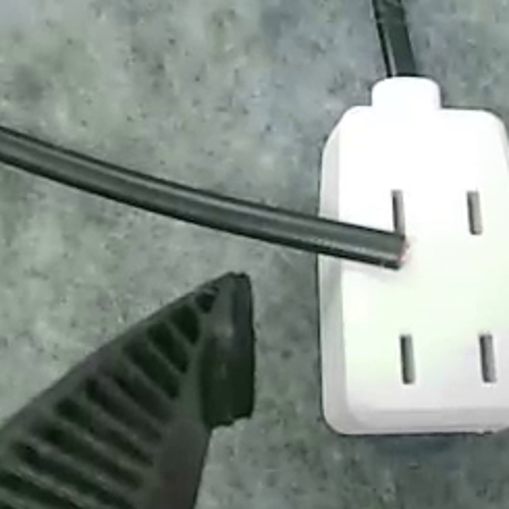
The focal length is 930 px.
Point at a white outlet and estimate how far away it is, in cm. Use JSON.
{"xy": [433, 283], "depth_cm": 13.9}
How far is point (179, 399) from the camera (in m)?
0.104
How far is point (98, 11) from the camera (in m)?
0.158
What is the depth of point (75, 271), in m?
0.148
